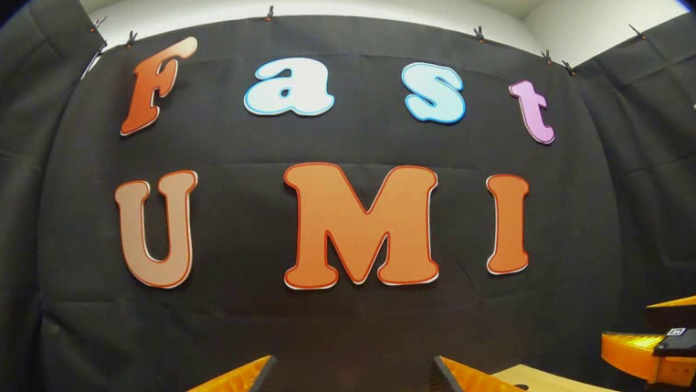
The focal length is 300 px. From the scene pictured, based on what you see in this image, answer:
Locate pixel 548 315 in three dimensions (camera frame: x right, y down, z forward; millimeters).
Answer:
(641, 403, 689)

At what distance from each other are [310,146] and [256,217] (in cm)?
22.3

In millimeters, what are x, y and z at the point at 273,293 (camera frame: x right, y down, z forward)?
(-167, 242, 597)

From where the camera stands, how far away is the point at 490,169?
73.7 cm

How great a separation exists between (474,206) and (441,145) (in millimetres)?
196

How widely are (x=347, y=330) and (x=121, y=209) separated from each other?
65.9 centimetres

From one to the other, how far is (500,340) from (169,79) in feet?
4.223

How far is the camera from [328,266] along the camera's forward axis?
614 millimetres

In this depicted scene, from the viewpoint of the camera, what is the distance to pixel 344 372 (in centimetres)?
58.2

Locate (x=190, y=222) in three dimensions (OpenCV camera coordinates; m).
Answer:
(-0.365, 0.059, 0.605)

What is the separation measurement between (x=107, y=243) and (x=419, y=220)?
2.552 ft

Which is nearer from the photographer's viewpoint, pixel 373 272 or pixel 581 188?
pixel 373 272

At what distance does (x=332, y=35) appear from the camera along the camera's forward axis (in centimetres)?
76.9

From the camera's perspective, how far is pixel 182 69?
2.284ft

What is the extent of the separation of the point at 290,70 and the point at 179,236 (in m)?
0.562

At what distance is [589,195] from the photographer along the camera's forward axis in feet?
2.597

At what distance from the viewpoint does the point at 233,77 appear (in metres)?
0.711

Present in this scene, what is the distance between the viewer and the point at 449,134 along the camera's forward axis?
2.426ft

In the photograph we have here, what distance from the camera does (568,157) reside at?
0.812m
